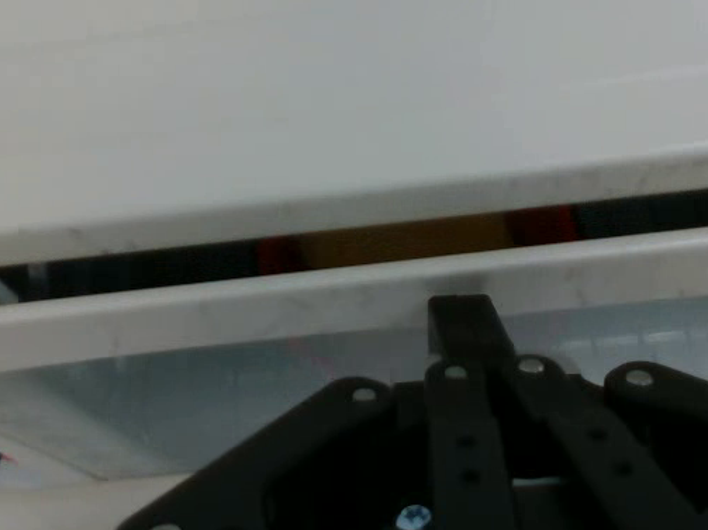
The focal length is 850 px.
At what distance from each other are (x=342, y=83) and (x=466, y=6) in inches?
1.38

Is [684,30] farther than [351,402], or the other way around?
[684,30]

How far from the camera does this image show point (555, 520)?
11.4cm

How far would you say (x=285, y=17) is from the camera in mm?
201

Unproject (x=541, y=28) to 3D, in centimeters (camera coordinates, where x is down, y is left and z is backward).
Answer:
(-5.3, -4.2, -19.1)

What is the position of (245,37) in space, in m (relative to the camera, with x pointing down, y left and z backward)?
(-0.054, 0.026, -0.199)

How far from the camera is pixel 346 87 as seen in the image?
0.619 feet

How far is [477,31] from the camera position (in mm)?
193

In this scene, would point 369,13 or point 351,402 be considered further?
point 369,13

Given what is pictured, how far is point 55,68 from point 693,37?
14.5 cm

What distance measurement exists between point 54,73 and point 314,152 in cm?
6.8

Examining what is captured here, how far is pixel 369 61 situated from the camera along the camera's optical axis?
0.629 feet

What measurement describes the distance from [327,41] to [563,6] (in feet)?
0.18

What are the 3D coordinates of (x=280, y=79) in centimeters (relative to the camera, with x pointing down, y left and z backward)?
(-4.2, 1.7, -19.1)

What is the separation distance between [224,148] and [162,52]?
0.03 m

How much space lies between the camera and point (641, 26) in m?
0.19

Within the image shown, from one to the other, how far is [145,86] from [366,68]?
0.170 ft

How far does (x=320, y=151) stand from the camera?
187 millimetres

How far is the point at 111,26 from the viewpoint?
0.21 meters

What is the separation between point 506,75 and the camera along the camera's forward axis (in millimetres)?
192
